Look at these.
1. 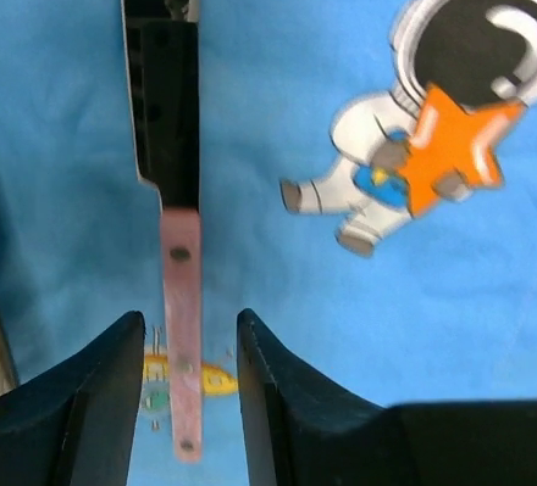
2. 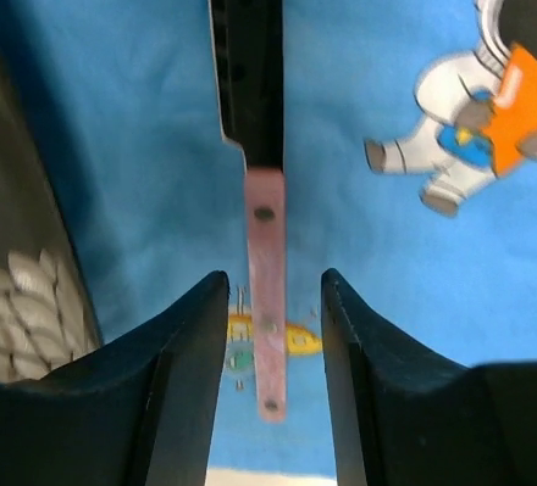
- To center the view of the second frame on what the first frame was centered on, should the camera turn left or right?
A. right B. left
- A.
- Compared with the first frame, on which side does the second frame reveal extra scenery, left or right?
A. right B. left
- B.
